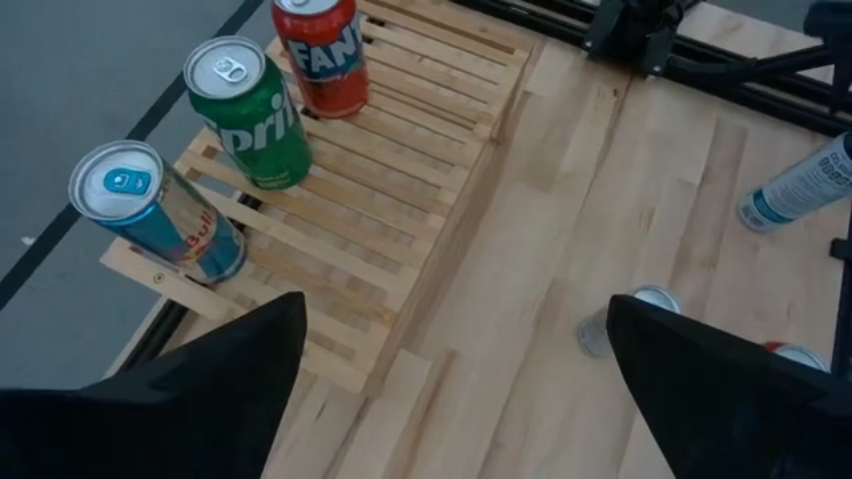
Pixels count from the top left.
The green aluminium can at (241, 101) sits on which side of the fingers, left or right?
Left.

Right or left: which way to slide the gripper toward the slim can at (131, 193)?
Left.

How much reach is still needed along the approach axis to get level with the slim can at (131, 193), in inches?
Approx. 5.5 in.

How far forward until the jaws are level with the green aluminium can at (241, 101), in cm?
Approx. 20.2 cm.

